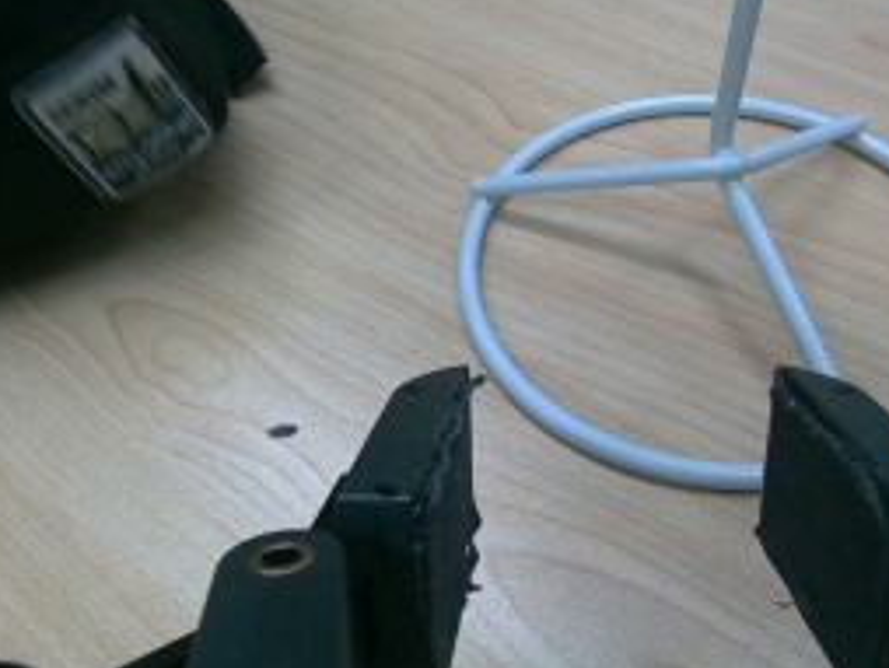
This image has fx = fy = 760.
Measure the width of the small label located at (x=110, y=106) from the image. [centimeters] ~3.4 cm
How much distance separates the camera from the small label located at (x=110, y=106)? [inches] ~7.1 in
